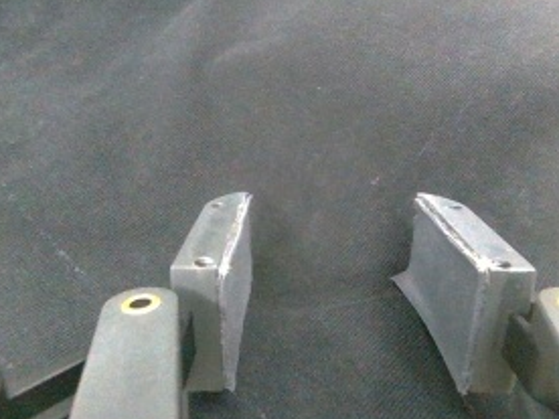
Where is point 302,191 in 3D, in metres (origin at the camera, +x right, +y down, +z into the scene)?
(0.007, -0.005, 0.121)

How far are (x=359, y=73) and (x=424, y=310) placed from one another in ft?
0.287

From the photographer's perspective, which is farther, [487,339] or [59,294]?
[59,294]

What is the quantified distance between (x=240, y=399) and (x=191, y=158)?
74mm

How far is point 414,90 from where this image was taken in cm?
13.9

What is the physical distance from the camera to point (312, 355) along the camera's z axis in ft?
0.309

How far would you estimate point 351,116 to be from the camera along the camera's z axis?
0.137 m

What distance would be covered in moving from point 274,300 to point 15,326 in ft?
0.200

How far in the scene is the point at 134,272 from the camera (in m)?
0.113

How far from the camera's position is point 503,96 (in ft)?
0.427

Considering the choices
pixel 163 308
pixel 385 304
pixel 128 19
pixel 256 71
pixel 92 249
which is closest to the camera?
pixel 163 308

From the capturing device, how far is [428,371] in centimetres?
9.0

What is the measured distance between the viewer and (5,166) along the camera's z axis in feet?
0.467

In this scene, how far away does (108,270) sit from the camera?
114mm

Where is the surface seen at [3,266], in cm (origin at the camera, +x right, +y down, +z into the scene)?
(-7.2, 1.5, 11.6)

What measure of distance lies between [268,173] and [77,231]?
0.183 feet

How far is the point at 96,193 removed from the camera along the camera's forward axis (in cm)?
13.3

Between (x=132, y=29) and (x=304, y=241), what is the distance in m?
0.122

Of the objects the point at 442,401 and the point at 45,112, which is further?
the point at 45,112

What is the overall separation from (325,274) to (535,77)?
91 millimetres

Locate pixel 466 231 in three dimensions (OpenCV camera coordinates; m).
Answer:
(0.036, 0.004, 0.082)

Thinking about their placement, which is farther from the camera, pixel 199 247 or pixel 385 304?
pixel 385 304

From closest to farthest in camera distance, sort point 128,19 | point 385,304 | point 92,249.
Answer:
point 385,304 < point 92,249 < point 128,19
